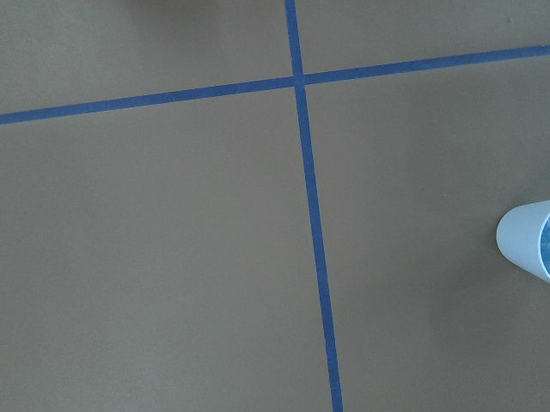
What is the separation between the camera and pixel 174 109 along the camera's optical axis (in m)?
0.388

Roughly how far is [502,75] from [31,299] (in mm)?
508

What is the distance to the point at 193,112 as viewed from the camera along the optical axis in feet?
1.272

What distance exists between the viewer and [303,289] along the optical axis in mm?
389

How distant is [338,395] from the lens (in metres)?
0.390

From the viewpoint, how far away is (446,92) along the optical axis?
0.380 metres

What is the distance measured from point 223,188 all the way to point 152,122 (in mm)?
95

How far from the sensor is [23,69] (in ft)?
1.284

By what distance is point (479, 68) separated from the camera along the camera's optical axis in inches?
14.92

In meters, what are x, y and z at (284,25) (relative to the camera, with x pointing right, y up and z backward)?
(0.008, 0.176, -0.384)

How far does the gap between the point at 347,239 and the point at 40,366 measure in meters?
0.330

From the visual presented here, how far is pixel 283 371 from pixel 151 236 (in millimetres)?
184

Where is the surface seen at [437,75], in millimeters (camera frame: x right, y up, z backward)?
(155, 126, -380)

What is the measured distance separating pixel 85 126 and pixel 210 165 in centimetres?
12.8

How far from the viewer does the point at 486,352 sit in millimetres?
385

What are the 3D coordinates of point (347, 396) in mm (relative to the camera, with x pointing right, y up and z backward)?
(70, -185, -390)

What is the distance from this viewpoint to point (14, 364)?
1.307ft

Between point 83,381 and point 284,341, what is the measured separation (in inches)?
8.02
